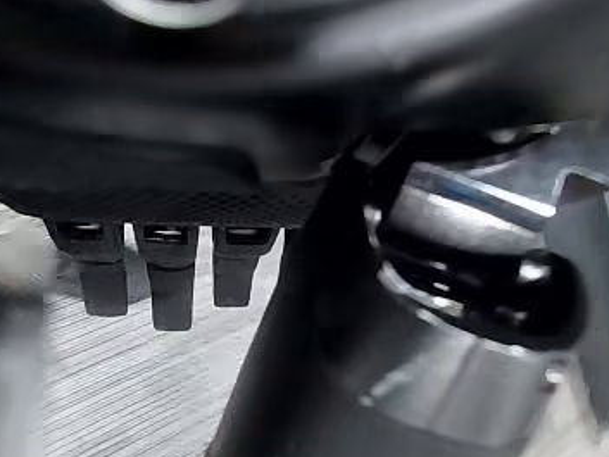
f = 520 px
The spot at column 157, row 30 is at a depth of 6.5 centimetres.
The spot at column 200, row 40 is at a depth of 6.6 centimetres.
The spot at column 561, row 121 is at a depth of 7.4 centimetres.
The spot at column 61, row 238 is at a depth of 16.4 centimetres.
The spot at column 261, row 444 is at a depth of 8.1 centimetres.
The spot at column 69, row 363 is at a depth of 53.4 centimetres.
